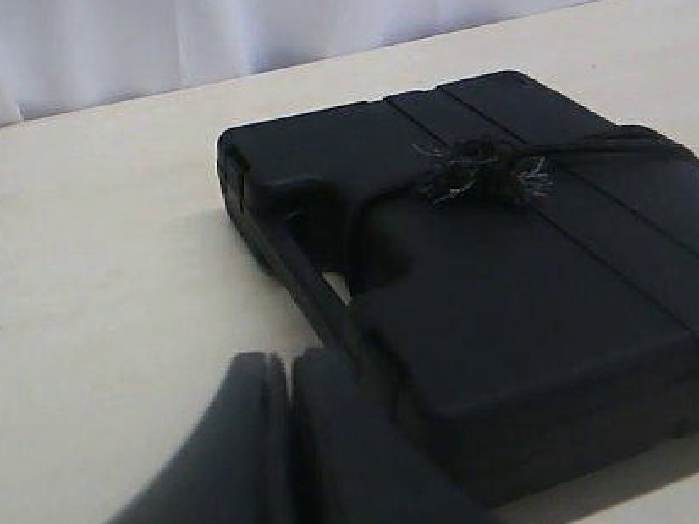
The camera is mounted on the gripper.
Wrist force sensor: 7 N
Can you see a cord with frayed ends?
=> Yes, I can see a dark cord with frayed ends.
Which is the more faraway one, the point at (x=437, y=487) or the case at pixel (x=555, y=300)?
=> It would be the case at pixel (x=555, y=300).
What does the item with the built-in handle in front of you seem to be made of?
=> It seems to be made of hard plastic.
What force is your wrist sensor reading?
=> My wrist force sensor is reading 7 N.
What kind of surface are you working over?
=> It is a flat, pale, cream-coloured surface like a tabletop.
